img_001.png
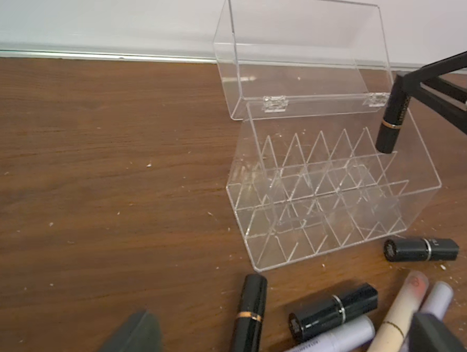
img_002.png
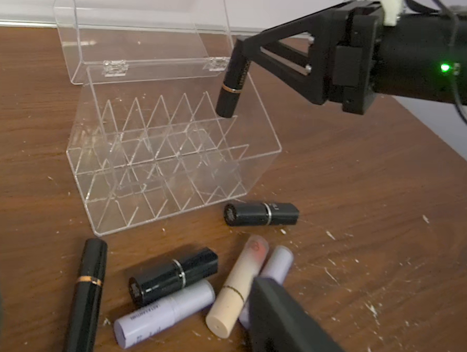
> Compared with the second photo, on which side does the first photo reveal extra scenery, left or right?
left
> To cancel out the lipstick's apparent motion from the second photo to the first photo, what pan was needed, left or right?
right
